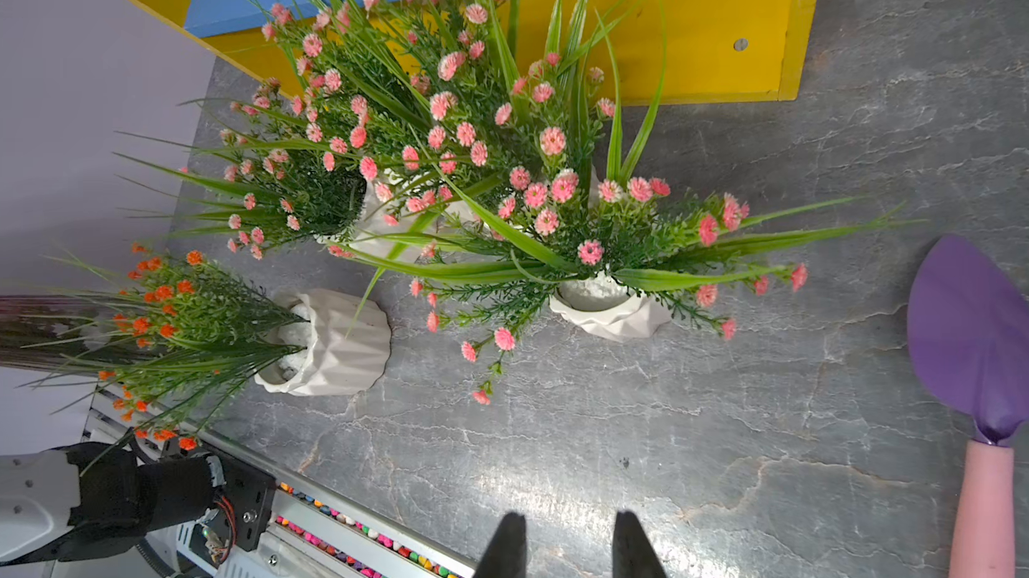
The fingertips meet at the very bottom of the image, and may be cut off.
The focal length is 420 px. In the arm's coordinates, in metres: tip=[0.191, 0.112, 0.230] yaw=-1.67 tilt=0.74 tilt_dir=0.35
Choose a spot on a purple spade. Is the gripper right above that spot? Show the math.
Purple spade: at (978, 344)
Going straight down, the gripper lands at: (681, 439)
Error right in the picture ≈ 0.159 m
Error up in the picture ≈ 0.055 m
Picture right, in the arm's axes = (cos(yaw), sin(yaw)) = (cos(-1.67), sin(-1.67)) = (-0.099, -0.995)
Picture up, in the arm's axes = (-sin(yaw), cos(yaw)) = (0.995, -0.099)
Move = error right * picture right + error up * picture up = 0.159 * (-0.099, -0.995) + 0.055 * (0.995, -0.099) = (0.039, -0.164) m
Goal = tip + move = (0.191, 0.112) + (0.039, -0.164) = (0.230, -0.052) m
Length of the move = sqrt(0.039^2 + (-0.164)^2) = 0.169 m
Lined up (within 0.02 m)? 0.169 >= 0.02, so no
